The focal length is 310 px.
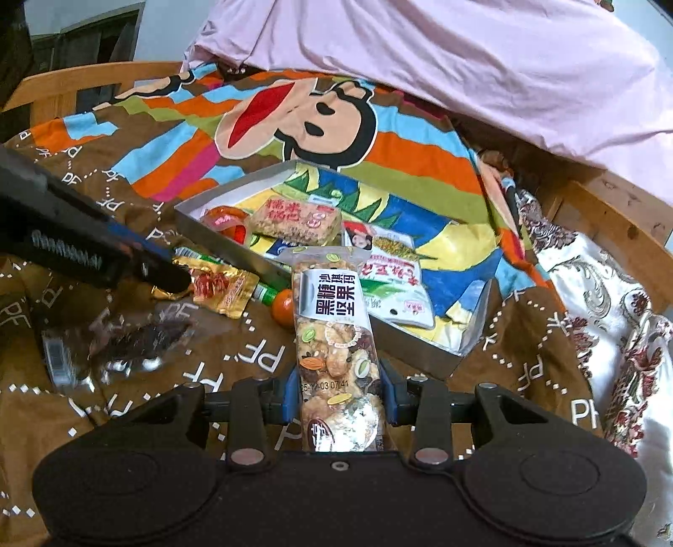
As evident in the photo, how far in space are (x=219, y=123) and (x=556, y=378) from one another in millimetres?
620

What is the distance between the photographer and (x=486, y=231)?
0.401 metres

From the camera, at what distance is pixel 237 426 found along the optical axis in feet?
0.217

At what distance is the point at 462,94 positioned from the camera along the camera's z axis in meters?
0.583

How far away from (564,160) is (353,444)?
0.851 meters

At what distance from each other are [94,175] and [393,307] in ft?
1.380

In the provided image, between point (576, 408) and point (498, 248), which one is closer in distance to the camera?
point (576, 408)

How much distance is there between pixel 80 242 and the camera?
79mm

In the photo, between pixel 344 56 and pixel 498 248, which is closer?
pixel 498 248

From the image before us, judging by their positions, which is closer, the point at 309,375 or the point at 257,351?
the point at 309,375

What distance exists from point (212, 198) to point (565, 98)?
0.740 m

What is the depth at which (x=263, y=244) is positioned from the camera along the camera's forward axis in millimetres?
351

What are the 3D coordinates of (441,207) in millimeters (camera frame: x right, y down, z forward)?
(173, -141, 504)

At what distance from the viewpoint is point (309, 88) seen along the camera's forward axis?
23.46 inches

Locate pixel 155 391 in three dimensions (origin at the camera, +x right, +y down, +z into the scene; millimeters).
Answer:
(-125, 68, 179)

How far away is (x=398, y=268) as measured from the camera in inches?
13.08

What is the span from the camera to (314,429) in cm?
10.8

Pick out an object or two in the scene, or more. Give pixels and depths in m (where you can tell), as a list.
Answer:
- grey tray (226, 242): 0.305 m
- striped cartoon blanket (378, 168): 0.547 m
- long clear nut bar packet (336, 336)
